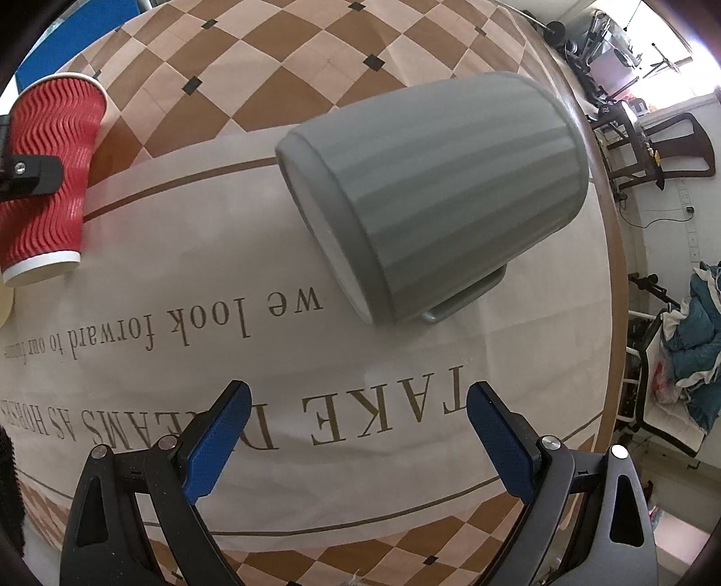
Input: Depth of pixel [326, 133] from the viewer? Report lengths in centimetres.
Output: 5.9 cm.
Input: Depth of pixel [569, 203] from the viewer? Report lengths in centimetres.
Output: 7.6 cm.
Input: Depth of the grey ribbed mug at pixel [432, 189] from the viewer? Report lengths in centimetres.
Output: 5.9 cm.
